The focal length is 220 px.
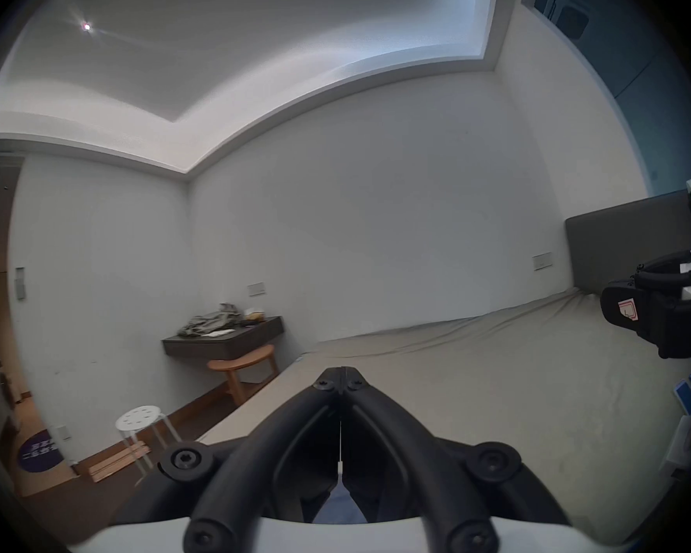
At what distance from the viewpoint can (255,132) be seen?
5.255ft

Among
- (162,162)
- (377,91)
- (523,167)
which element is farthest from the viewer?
(162,162)

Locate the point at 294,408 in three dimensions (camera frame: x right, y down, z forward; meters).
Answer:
(-0.018, 0.049, 0.071)

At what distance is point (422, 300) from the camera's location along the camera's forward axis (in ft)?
4.619

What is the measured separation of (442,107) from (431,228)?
0.970 metres

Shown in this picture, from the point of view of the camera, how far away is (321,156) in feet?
4.970

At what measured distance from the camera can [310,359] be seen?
50.79 inches

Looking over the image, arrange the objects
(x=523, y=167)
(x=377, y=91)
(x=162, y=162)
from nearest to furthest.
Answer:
(x=523, y=167), (x=377, y=91), (x=162, y=162)

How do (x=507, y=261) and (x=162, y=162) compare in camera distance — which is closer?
(x=507, y=261)

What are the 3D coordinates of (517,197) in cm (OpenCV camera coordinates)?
(118.7, -53.4, 115.7)

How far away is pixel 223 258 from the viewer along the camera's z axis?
184.5cm

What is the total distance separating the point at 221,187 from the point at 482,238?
223.9cm

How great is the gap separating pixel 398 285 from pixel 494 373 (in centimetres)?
87.5

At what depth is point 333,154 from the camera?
4.883 ft

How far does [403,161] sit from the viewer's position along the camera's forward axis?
1.361 m

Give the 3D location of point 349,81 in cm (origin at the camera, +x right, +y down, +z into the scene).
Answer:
(3.6, -148.2, 125.3)

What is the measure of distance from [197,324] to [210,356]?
370 millimetres

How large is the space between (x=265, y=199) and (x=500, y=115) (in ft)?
6.623

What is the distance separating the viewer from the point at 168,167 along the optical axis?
5.178 ft

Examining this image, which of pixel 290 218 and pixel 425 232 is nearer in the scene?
pixel 425 232

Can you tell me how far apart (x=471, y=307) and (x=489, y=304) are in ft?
0.441

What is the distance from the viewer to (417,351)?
106.5cm

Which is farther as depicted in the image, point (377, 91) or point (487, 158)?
point (377, 91)
